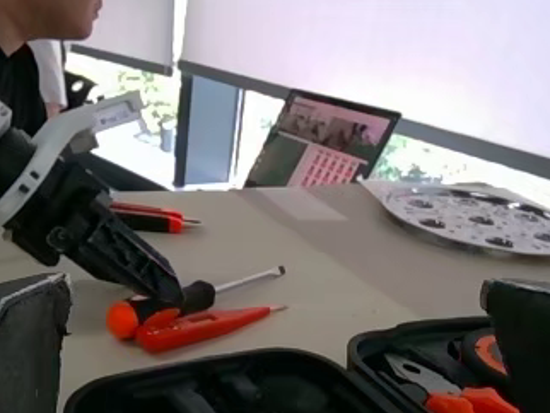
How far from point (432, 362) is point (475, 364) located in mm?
22

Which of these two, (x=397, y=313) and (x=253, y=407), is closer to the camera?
(x=253, y=407)

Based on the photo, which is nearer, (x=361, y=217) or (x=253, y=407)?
(x=253, y=407)

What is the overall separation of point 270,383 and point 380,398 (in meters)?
0.056

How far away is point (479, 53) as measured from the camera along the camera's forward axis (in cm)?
100.8

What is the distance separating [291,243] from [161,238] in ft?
0.380

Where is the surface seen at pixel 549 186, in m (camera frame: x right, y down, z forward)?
(0.374, -0.025, 0.949)

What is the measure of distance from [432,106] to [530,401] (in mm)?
1014

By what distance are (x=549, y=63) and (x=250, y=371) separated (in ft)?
2.477

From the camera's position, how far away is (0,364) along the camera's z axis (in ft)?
0.228

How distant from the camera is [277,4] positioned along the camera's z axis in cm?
133.3

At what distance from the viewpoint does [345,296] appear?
499mm

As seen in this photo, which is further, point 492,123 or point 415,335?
point 492,123

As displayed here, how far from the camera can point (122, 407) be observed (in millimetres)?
298

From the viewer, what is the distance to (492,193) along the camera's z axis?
0.786 meters

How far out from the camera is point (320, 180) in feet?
3.503

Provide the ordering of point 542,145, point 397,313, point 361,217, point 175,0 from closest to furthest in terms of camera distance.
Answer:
point 397,313 → point 361,217 → point 542,145 → point 175,0

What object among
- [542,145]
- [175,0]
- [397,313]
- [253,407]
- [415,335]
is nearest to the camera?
[253,407]

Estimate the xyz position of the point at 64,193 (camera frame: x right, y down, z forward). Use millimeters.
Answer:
(-115, -7, 363)

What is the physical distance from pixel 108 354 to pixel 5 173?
0.373 feet

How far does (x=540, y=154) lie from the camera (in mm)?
940

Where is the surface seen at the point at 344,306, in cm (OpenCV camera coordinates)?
(4.9, 7.2, 48.1)

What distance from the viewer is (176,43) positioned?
157.8 cm
